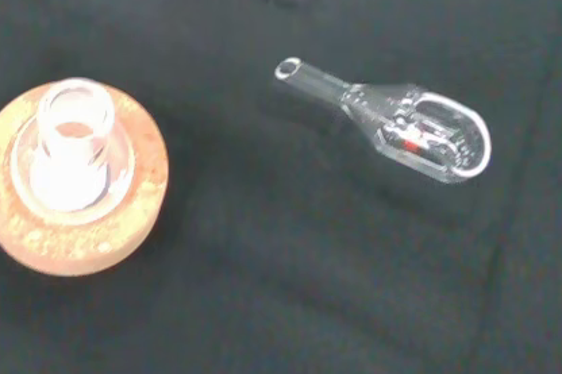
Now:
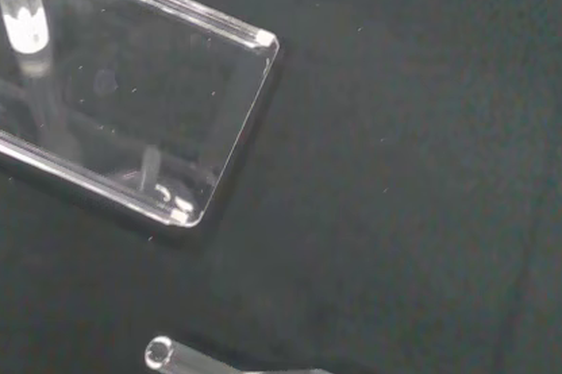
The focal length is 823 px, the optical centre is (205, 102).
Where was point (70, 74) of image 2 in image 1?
out of view
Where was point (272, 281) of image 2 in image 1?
[364, 35]
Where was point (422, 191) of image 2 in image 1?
out of view
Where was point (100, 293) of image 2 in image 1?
[235, 33]
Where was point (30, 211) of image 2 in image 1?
out of view
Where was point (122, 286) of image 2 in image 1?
[251, 30]
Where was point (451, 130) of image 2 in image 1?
out of view
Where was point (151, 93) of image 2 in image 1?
out of view
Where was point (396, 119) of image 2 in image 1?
out of view
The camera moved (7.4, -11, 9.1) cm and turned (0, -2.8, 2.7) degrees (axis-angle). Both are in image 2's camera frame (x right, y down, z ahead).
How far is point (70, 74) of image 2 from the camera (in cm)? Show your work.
In image 1: out of view, so can't triangulate
Estimated depth: about 35.4 cm
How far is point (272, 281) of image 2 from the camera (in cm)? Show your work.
In image 1: (364, 35)
Lens distortion: small
Corrected for the turn = (364, 35) rotated by (0, 2.8, -2.7) degrees = (403, 26)
Shift in y = 26 - 281 = -255 px
Pixels from centre = 26 - 102 = -76 px
Depth = (focal length * move down - pixels from centre * move ahead) / shift = (823 * (-11) - (-76) * 9.1) / (-255) = (-9053 - (-691.6)) / (-255) = -8361.4 / (-255) = 32.8 cm
